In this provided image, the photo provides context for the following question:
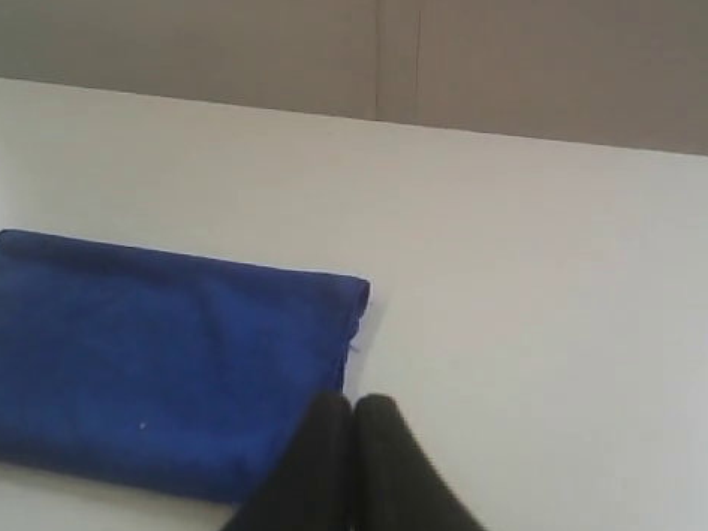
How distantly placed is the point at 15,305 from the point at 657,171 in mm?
549

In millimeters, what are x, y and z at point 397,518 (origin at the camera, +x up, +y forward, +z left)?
(-27, 81, -5)

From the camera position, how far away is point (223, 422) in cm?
43.3

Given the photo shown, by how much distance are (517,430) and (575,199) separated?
270 mm

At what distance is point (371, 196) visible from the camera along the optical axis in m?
0.649

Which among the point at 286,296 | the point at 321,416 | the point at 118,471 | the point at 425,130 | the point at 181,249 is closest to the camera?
the point at 321,416

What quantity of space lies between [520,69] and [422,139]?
18.5 centimetres

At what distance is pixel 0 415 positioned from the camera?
440mm

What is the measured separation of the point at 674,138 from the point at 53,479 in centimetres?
73.0

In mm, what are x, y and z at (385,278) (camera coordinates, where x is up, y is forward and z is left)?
(-10, 557, -24)

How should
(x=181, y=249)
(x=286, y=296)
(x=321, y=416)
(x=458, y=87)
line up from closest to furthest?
(x=321, y=416)
(x=286, y=296)
(x=181, y=249)
(x=458, y=87)

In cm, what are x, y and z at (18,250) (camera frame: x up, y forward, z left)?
(1.2, 57.0, 25.8)

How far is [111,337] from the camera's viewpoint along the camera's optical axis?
49.5 cm

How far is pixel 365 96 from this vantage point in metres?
0.898

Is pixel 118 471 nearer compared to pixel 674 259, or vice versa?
pixel 118 471

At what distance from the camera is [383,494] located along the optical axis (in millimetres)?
86

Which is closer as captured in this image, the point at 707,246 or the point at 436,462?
the point at 436,462

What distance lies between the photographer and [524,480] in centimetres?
41.4

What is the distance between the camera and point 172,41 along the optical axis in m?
0.924

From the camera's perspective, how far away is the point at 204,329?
1.627 ft

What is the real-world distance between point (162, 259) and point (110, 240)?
0.065m

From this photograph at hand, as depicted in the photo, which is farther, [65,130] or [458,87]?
[458,87]

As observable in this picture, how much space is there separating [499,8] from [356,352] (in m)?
0.479
